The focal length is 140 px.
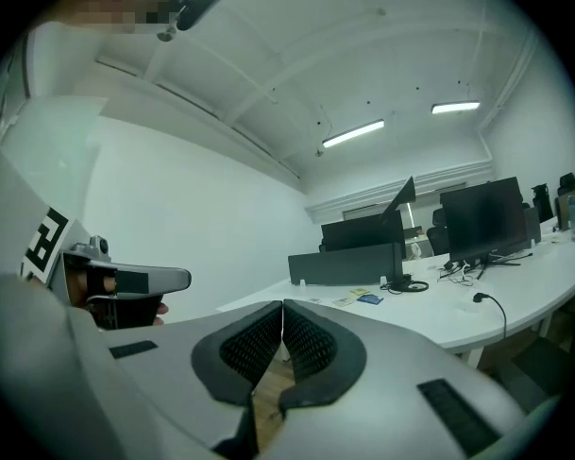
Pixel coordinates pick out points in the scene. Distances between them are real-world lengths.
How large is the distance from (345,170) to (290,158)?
4.994ft

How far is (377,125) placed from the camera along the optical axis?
189.2 cm

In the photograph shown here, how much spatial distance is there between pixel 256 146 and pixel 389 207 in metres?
2.797

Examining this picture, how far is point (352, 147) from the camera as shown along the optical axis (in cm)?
324.4

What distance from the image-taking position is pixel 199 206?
146.3cm

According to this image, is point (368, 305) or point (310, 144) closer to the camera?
point (368, 305)

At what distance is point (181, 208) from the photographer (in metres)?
1.275

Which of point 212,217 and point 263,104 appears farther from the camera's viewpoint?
point 263,104

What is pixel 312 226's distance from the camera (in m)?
3.930

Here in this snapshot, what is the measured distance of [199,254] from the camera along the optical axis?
53.50 inches

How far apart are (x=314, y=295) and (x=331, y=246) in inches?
17.18

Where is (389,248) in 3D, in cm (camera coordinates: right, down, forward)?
(62.0, 11.5, 76.1)

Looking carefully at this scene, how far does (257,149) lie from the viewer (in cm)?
269.6

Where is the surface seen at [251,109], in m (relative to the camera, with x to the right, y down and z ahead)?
(-0.643, -2.202, 2.089)

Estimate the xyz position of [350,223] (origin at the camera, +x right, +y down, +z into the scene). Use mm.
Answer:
(484, -50, 1041)

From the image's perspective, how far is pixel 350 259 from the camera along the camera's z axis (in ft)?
2.928

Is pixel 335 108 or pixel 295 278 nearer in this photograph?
pixel 295 278

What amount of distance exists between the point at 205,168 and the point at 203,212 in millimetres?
613

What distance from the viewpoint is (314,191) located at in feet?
13.367

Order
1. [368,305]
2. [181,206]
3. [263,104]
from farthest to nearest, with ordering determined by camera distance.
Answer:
[263,104] > [181,206] > [368,305]

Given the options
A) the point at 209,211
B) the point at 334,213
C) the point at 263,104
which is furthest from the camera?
the point at 334,213

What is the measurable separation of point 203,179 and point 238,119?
1.691 metres

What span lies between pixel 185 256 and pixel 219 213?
2.202ft
